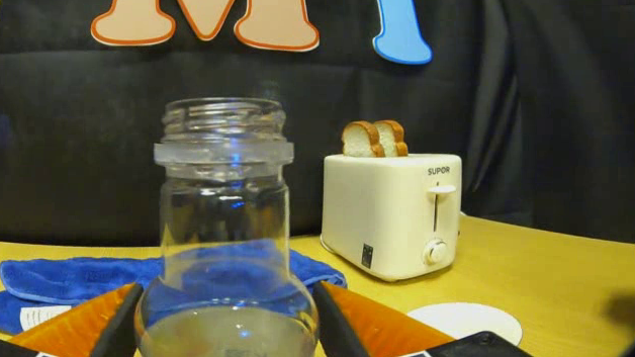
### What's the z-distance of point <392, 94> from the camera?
~55.3 cm

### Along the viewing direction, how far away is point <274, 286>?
~10.3 cm

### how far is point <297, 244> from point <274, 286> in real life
~42.0 cm

